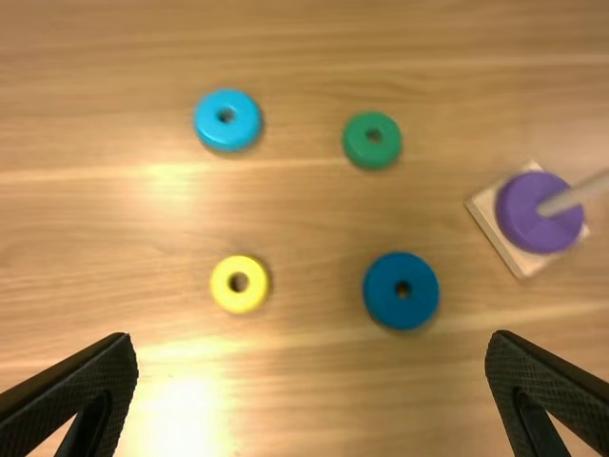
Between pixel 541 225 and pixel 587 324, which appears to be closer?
pixel 541 225

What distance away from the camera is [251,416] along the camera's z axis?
297mm

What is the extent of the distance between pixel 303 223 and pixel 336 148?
0.084 metres

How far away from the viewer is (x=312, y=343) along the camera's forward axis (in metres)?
0.317

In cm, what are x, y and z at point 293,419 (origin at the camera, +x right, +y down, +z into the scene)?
(-1.2, 15.6, 29.9)

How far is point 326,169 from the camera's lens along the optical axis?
0.360 m

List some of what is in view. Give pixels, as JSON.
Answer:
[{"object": "yellow ring", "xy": [225, 295]}]

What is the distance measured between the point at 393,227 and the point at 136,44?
319 millimetres

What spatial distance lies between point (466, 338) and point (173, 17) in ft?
1.419

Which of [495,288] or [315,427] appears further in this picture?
[495,288]

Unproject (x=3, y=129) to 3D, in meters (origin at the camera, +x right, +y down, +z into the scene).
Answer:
(-0.283, -0.090, 0.342)

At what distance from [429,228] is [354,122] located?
0.124m

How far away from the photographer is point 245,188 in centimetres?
34.8

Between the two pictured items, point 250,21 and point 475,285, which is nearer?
point 475,285

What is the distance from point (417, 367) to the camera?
31.8 cm

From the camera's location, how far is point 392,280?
0.317 m

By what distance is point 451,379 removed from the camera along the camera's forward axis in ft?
1.044

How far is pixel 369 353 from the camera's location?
1.044 feet
